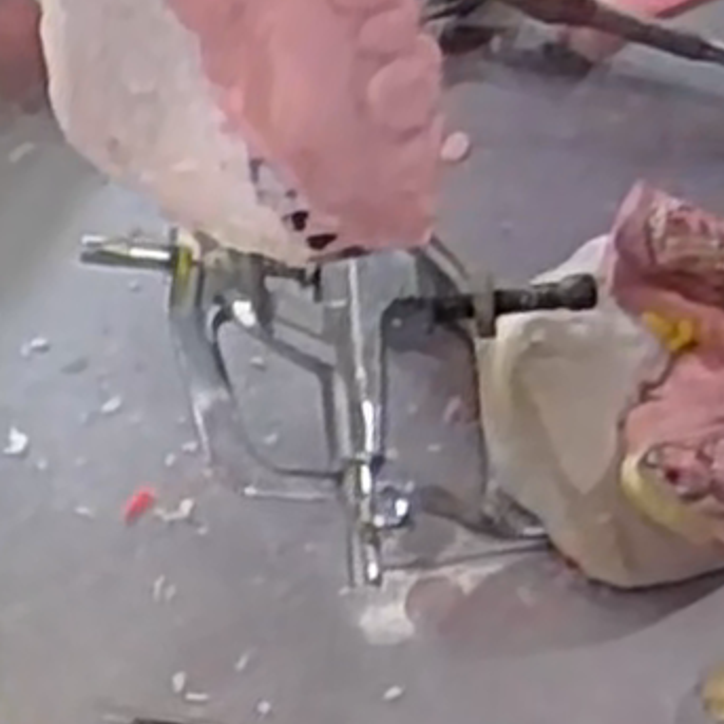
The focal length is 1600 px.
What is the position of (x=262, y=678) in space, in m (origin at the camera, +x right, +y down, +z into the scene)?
(-0.017, 0.056, 0.280)

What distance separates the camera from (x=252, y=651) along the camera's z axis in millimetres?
282

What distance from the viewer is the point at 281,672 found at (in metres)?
0.281

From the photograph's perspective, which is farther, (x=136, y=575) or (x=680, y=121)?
(x=680, y=121)

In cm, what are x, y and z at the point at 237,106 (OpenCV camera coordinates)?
(-1.3, -2.7, 16.7)

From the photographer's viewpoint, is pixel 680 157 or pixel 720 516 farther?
pixel 680 157

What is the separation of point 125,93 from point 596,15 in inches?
7.44

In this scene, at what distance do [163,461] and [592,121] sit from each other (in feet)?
0.379

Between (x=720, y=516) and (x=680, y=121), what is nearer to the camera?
(x=720, y=516)

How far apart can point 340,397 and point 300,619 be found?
0.064 metres

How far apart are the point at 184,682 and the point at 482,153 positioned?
127mm

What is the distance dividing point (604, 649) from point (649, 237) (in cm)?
7.3

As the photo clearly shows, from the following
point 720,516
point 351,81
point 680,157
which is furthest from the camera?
point 680,157

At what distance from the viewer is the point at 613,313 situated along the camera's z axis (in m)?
0.292

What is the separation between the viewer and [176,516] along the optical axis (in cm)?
29.2

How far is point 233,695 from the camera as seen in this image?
27.8cm

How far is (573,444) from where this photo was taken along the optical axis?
28.1cm

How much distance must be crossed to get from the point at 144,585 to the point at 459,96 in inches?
4.88

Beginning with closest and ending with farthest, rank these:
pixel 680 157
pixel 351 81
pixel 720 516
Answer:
pixel 351 81 < pixel 720 516 < pixel 680 157

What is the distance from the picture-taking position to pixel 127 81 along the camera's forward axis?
0.166 metres

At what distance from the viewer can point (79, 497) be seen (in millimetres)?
293

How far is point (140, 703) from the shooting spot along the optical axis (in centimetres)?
27.6

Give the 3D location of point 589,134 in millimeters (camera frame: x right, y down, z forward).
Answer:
(47, -47, 336)
